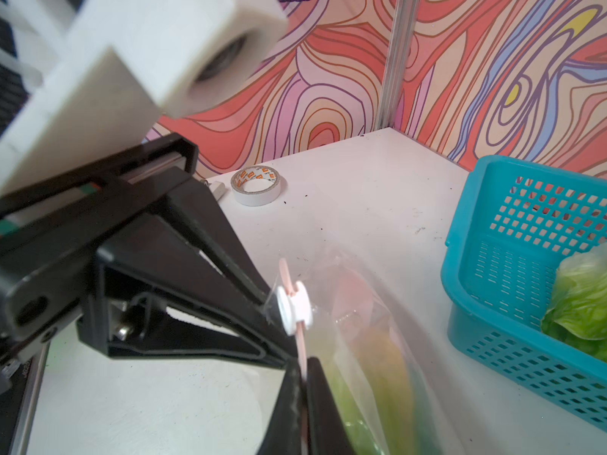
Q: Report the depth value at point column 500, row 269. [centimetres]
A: The depth is 35.0 centimetres.
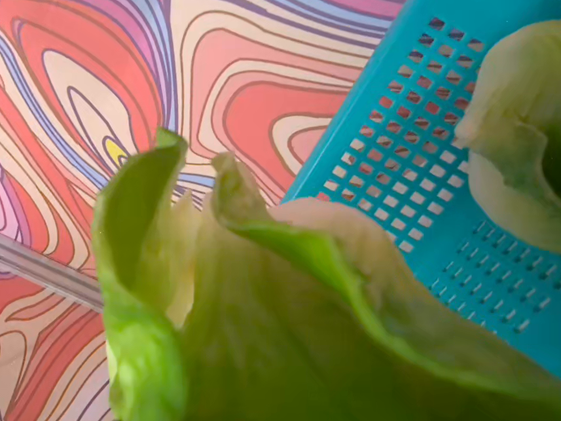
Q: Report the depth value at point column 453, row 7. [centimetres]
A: The depth is 33.2 centimetres.
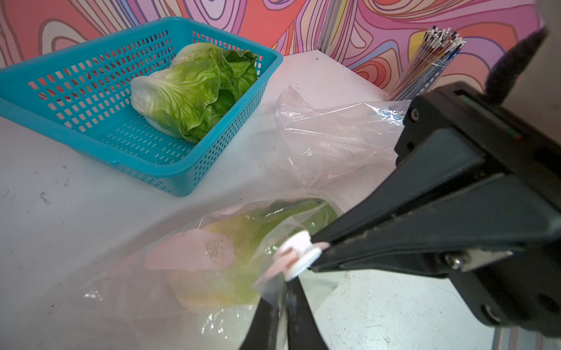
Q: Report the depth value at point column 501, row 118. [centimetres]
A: The depth is 8.8 centimetres.
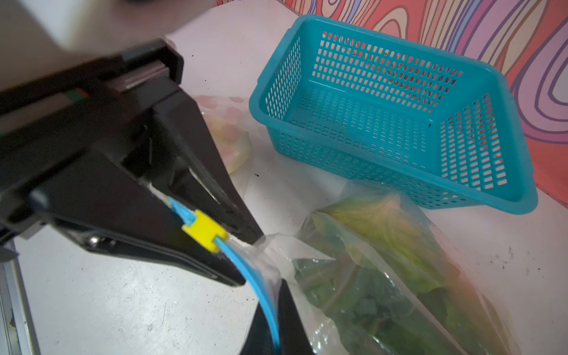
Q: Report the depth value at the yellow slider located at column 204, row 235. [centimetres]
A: The depth is 8.2 centimetres.
